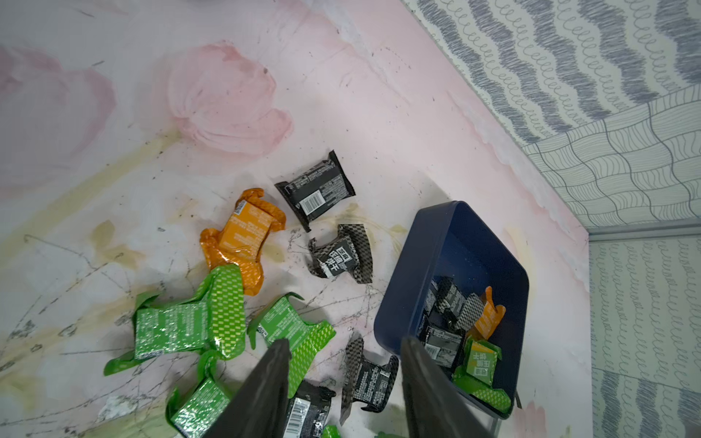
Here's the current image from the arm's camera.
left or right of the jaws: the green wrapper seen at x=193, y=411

Left.

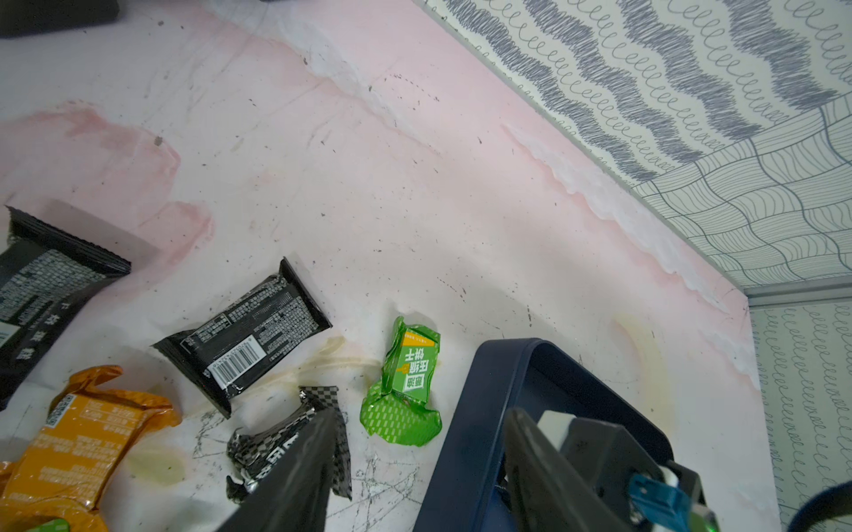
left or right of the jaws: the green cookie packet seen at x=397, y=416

Left.

